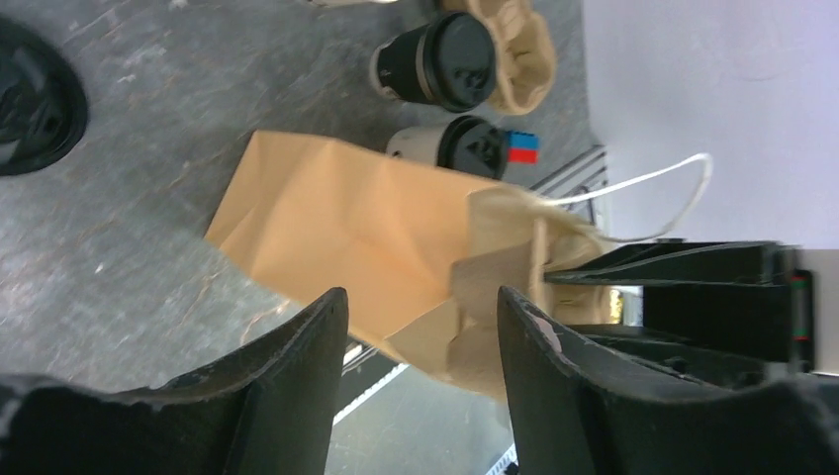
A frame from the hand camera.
How far apart are the jaw tips and the round black lid at pixel <42, 93>? A rough figure will do.
=> approx. 287 millimeters
